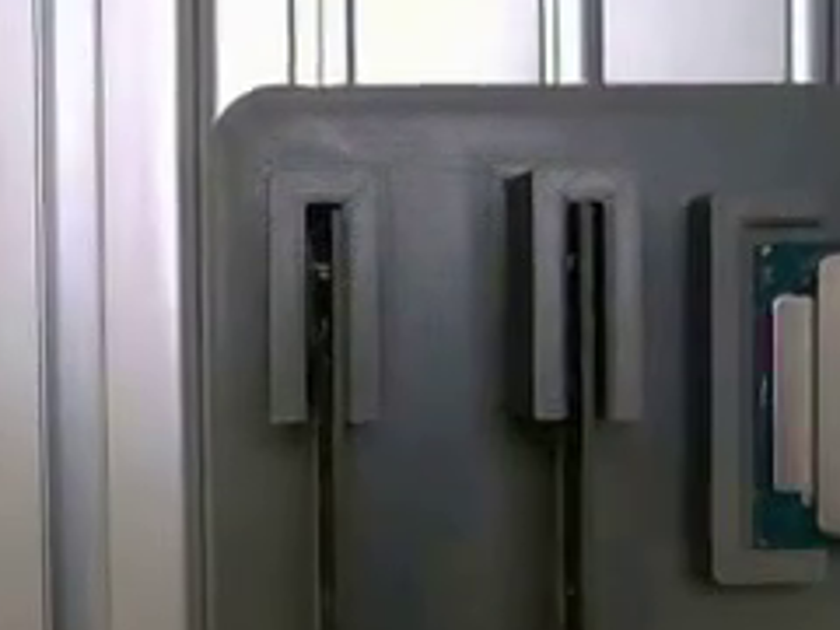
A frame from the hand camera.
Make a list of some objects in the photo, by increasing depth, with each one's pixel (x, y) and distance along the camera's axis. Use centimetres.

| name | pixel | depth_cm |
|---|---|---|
| black plastic part | [544, 208] | 19.2 |
| black plastic part | [341, 208] | 19.2 |

